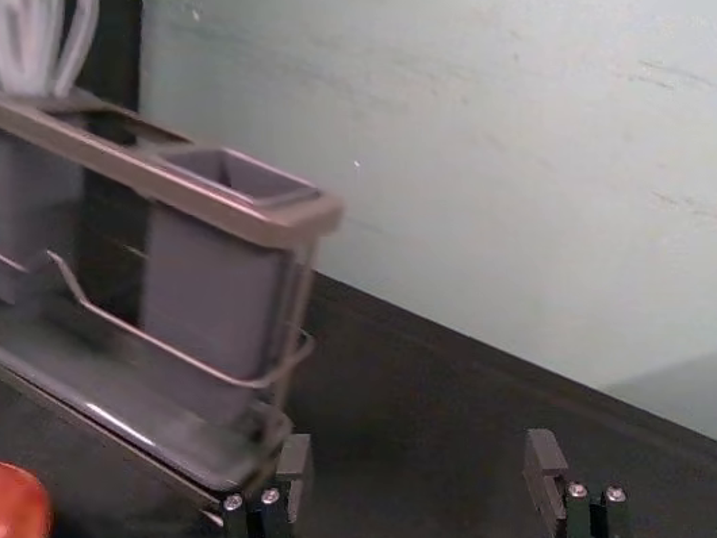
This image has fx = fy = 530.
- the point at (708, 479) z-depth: 39 cm
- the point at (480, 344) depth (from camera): 49 cm
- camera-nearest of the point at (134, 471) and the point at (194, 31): the point at (134, 471)
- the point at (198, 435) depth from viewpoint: 30 cm
